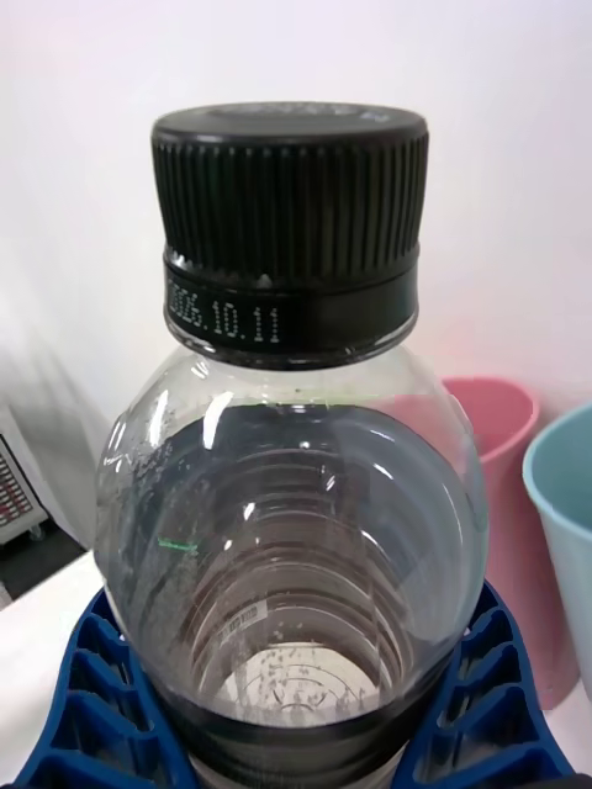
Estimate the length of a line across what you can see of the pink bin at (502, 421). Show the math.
Actual size ~ 24.7 cm
Edges: (488, 378), (558, 703)
Size in pixels = sqrt((558 - 488)**2 + (703 - 378)**2) = 332 px
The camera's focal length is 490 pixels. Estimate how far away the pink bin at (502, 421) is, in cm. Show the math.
Depth = focal length * actual size / size in pixels = 490 * 24.7 / 332 = 36.5 cm
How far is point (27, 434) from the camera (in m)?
2.184
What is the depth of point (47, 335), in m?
1.245
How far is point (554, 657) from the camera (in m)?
0.346
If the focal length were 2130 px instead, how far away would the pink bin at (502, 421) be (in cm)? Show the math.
Depth = focal length * actual size / size in pixels = 2130 * 24.7 / 332 = 158.5 cm
